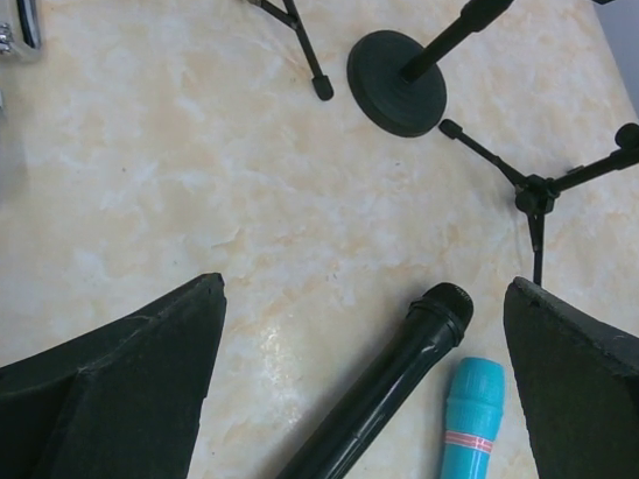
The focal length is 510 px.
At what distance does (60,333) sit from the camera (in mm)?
314

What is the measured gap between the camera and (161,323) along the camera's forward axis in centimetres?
10.8

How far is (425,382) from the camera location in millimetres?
419

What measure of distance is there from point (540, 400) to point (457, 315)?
28.6 cm

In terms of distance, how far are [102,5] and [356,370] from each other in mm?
333

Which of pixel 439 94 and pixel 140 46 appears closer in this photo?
pixel 140 46

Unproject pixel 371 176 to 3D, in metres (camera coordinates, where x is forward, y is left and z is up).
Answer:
(0.448, -0.047, 0.056)

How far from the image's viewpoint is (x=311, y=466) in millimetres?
332

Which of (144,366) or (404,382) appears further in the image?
(404,382)

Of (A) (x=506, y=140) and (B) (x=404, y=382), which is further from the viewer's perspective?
(A) (x=506, y=140)

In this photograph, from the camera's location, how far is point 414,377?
1.226 feet

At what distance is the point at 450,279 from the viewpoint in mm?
460

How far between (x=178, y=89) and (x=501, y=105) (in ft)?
1.185

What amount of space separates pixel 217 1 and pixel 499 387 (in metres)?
0.394

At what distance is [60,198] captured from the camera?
332 millimetres

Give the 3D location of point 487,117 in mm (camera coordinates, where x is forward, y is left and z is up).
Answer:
(543, -188, 136)

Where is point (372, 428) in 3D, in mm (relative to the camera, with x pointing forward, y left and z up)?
(351, -37, -131)

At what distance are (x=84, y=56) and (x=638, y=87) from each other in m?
0.783

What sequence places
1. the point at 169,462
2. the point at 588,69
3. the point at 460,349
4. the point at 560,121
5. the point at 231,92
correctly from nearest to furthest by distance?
the point at 169,462 → the point at 231,92 → the point at 460,349 → the point at 560,121 → the point at 588,69

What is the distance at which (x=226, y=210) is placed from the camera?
380mm

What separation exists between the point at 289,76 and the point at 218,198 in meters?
0.134

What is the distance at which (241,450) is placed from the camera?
34.3cm

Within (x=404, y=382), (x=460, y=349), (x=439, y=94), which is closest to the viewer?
(x=404, y=382)
